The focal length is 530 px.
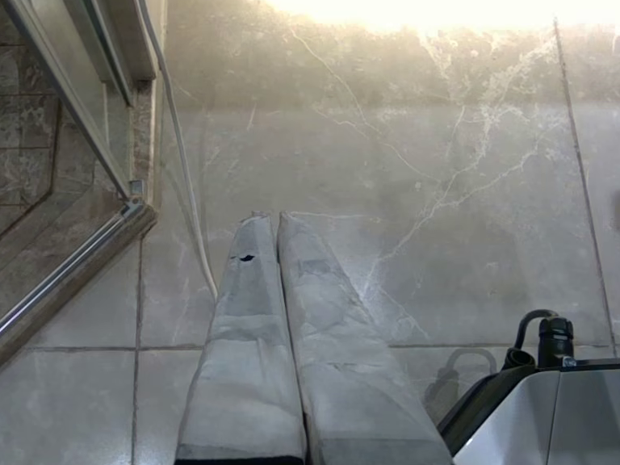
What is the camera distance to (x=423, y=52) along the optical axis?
2.568 feet

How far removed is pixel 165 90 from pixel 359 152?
0.907 ft

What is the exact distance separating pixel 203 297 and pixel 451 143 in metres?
0.392

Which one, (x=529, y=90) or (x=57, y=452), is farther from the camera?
(x=529, y=90)

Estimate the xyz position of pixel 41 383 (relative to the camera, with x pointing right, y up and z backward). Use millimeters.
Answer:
(-313, -175, -558)

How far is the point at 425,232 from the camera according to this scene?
70.1 cm

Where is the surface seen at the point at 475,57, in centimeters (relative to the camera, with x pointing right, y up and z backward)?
(22.4, 24.4, -79.1)

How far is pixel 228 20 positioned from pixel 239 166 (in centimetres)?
22.9

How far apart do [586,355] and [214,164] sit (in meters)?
0.516

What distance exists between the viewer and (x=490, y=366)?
2.166 feet

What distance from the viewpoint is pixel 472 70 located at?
784 millimetres

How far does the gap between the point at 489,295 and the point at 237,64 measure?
0.452 m

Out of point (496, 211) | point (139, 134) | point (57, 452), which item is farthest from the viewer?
point (496, 211)

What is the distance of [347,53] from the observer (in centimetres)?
76.6

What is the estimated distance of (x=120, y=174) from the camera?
57.1cm

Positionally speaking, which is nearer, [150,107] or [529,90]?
[150,107]

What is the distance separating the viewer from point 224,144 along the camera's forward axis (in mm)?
697

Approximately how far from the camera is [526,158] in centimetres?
75.4

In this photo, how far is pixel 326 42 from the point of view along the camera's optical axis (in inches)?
30.18

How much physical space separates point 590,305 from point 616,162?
0.666 feet

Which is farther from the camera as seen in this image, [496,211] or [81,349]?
[496,211]

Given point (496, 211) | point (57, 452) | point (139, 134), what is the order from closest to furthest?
point (57, 452) < point (139, 134) < point (496, 211)

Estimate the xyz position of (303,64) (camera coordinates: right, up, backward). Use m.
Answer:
(-0.015, 0.233, -0.751)
